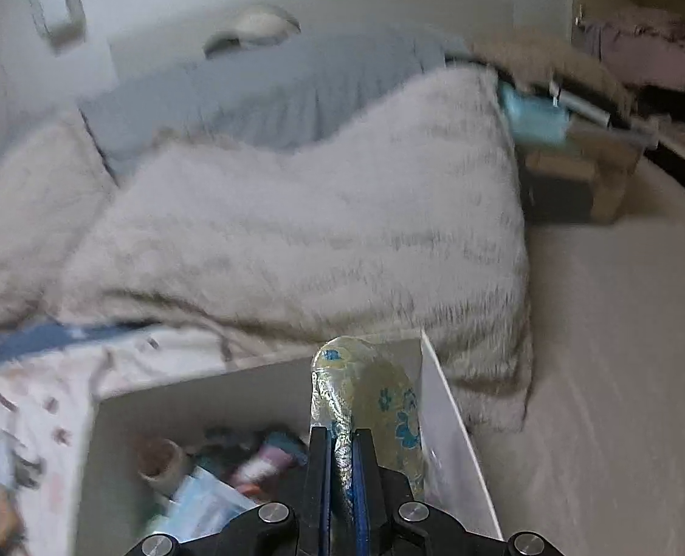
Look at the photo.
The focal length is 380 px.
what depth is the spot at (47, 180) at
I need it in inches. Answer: 21.6 inches
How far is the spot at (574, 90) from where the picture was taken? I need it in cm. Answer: 43.9 centimeters
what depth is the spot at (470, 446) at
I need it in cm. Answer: 17.5 centimeters
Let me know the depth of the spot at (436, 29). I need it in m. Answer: 0.682 meters
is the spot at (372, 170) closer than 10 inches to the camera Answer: No
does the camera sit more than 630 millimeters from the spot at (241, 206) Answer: No
